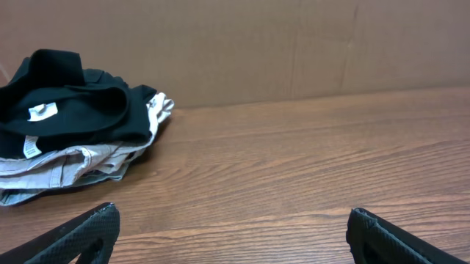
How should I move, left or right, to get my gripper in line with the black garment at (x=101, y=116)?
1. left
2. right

1.

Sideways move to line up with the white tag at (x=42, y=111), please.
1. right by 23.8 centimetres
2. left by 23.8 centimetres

2.

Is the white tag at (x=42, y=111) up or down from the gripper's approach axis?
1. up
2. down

2.

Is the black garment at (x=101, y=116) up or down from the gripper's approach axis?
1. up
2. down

2.

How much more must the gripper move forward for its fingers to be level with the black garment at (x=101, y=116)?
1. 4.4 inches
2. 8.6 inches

2.

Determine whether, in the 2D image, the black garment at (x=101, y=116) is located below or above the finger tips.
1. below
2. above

2.

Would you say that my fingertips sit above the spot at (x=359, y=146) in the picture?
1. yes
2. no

2.

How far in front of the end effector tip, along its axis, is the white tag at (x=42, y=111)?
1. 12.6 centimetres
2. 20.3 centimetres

2.

